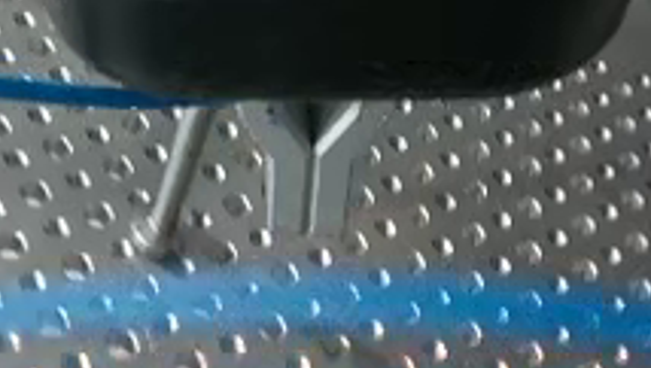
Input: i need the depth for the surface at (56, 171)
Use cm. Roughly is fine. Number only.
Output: 28
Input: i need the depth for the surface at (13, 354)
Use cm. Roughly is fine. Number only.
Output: 24
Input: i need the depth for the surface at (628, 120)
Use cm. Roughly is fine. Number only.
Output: 39
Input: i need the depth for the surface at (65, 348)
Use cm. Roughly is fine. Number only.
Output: 25
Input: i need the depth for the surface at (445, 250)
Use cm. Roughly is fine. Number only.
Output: 31
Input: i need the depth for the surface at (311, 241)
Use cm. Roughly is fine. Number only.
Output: 30
